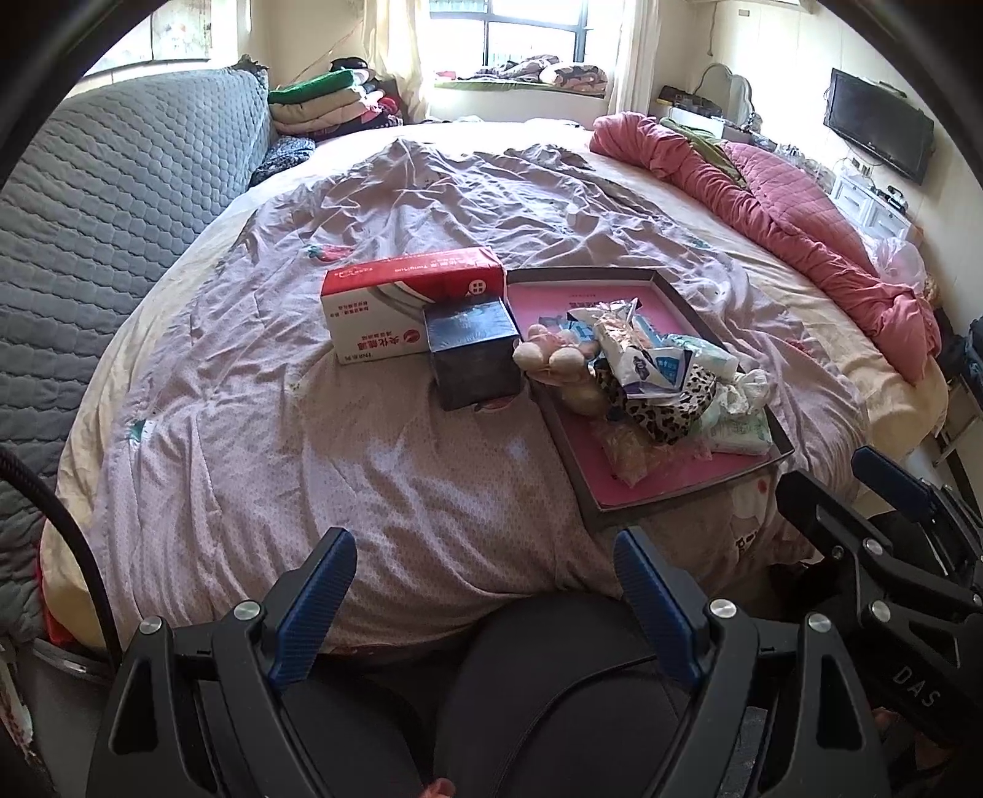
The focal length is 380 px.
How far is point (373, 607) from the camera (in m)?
0.235
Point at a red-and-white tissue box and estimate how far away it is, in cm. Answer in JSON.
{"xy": [373, 303], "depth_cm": 32.8}
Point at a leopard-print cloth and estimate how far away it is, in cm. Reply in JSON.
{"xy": [667, 422], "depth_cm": 24.3}
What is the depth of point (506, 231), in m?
0.564
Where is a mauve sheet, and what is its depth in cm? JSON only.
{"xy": [268, 444], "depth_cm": 29.6}
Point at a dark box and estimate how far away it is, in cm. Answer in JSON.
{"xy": [472, 339], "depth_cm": 30.2}
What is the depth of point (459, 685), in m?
0.201
